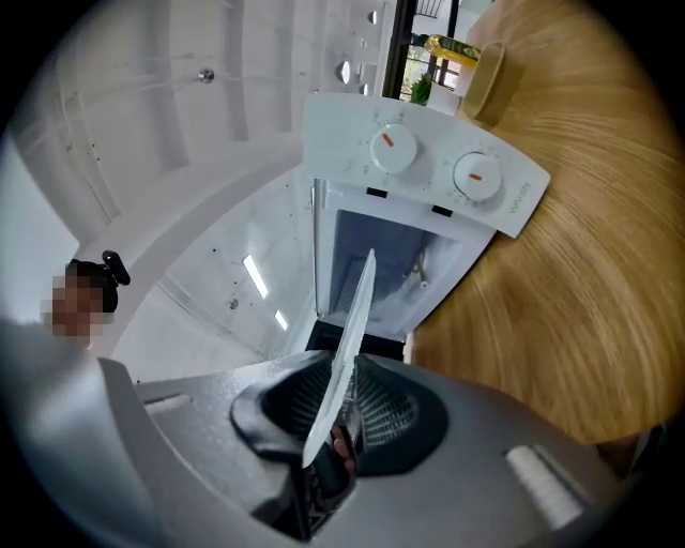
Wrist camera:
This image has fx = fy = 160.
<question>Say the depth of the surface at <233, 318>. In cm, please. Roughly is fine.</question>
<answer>337 cm.</answer>
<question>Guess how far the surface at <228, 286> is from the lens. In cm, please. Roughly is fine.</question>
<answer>Depth: 310 cm.</answer>
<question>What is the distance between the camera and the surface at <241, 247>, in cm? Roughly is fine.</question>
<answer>I'd estimate 326 cm.</answer>
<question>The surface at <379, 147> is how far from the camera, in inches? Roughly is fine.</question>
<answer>Somewhere near 4 in.</answer>
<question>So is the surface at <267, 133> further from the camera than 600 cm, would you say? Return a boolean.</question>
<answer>False</answer>
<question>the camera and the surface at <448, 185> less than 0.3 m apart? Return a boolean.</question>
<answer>True</answer>
